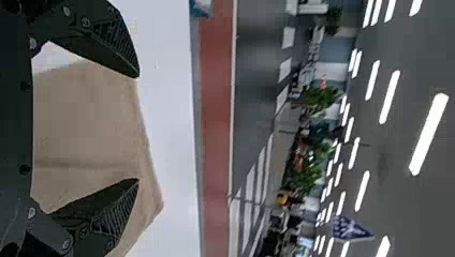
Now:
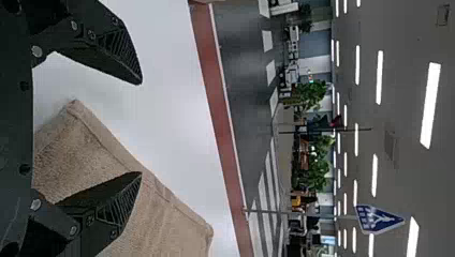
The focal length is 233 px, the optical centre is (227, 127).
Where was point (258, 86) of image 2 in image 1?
[267, 81]
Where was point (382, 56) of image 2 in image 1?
[398, 76]
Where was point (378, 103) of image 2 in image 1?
[381, 122]
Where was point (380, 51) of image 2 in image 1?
[397, 71]
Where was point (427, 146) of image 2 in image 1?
[414, 174]
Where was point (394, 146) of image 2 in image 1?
[386, 166]
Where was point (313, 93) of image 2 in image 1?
[323, 99]
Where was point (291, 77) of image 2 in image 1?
[304, 79]
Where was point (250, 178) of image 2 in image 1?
[241, 167]
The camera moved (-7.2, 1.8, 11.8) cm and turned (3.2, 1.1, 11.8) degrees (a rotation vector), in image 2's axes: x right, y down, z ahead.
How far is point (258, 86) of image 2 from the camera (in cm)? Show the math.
In image 1: (267, 81)
Lens distortion: small
With the camera's turn undone = (267, 81) rotated by (-3.2, -1.1, -11.8) degrees = (253, 88)
Shift in x = 253 - 258 = -5 px, too small to triangulate
Depth by eye ≈ 528.7 cm
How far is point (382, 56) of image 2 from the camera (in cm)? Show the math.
In image 1: (398, 76)
Lens distortion: small
With the camera's turn undone = (398, 76) rotated by (-3.2, -1.1, -11.8) degrees = (377, 58)
Shift in x = 377 - 382 = -5 px, too small to triangulate
Depth by eye ≈ 528.5 cm
